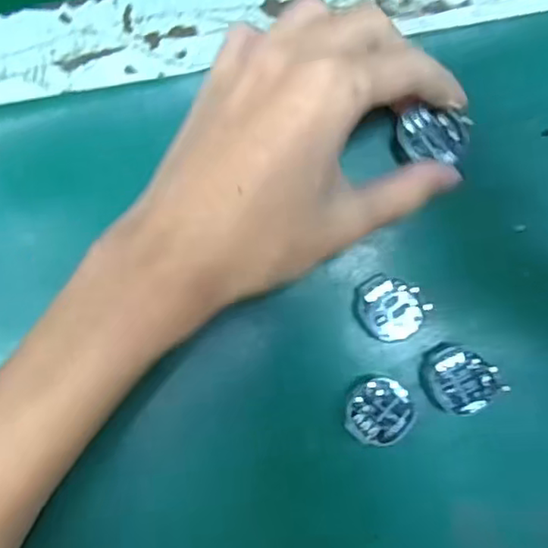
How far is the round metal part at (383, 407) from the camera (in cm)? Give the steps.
Edge pixels: (344, 411), (415, 411)
Physical span ~ 3.0 cm
Span in the image = 415 - 344 = 71 px
Focal length ~ 600 px
Depth = focal length * physical span / span in the image = 600 * 3.0 / 71 = 25.4 cm
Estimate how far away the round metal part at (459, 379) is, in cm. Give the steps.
Edge pixels: (421, 387), (509, 387)
Physical span ~ 3.7 cm
Span in the image = 509 - 421 = 88 px
Depth = focal length * physical span / span in the image = 600 * 3.7 / 88 = 25.2 cm
